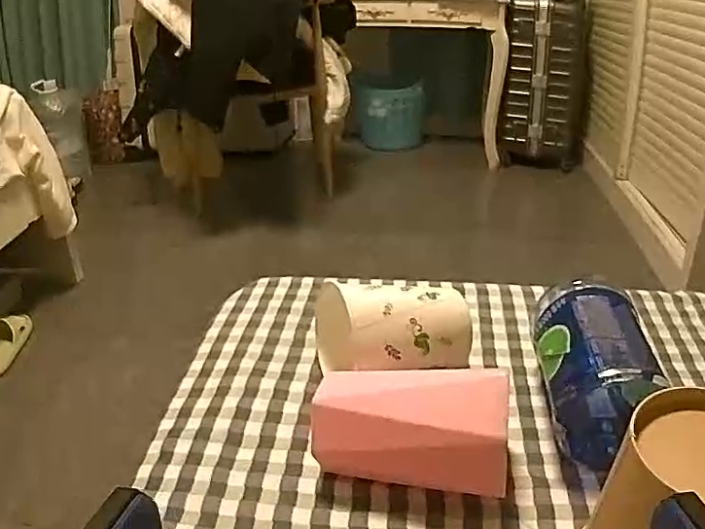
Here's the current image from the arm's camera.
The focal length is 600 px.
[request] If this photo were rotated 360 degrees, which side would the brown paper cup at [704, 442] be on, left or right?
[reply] right
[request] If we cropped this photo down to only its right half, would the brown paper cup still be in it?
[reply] yes
